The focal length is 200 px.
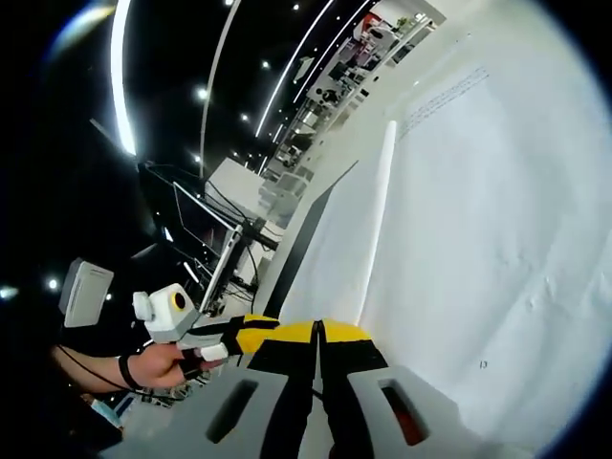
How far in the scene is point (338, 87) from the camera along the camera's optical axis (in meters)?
4.065

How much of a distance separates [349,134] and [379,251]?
0.558m

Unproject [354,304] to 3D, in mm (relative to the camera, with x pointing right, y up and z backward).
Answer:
(27, -46, -125)

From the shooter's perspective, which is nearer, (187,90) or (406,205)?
(406,205)

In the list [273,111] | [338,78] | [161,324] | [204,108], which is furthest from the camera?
[273,111]

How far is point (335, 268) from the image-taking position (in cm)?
18.5

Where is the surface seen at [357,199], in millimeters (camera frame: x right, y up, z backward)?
(50, 40, -227)

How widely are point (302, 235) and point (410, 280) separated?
31.2cm

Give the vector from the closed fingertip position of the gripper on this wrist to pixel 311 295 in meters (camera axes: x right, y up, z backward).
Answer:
(-0.006, -0.002, -0.076)

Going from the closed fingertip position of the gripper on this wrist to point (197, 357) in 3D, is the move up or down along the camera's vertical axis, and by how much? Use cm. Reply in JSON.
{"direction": "down", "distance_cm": 10.2}

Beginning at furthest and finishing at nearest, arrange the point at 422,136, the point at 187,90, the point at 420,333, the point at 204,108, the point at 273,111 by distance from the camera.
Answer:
the point at 273,111 > the point at 204,108 > the point at 187,90 > the point at 422,136 > the point at 420,333

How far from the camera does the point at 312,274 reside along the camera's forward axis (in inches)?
9.11

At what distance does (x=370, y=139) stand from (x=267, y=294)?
0.369 m

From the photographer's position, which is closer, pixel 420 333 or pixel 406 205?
pixel 420 333

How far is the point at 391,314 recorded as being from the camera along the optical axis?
3.52 inches

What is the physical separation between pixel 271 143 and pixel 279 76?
183.7cm

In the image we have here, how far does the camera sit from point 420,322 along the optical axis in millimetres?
71

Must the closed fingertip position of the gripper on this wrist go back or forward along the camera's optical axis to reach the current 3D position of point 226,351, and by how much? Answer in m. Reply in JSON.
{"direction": "forward", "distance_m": 0.066}

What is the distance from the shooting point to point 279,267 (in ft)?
1.403

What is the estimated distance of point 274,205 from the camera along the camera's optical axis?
13.214 feet

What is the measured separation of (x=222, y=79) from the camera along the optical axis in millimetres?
2525

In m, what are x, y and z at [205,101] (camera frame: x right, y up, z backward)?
(-1.782, 2.176, -2.443)

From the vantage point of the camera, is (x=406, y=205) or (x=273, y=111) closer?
(x=406, y=205)

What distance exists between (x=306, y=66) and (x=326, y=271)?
596.6 centimetres

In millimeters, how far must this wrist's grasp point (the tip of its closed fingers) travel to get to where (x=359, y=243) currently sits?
76

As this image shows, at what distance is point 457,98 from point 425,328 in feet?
0.620

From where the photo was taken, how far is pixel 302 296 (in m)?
0.223
